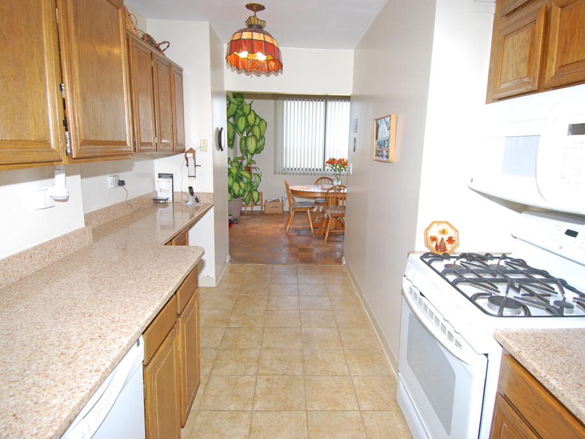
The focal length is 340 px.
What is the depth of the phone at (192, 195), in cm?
338.2
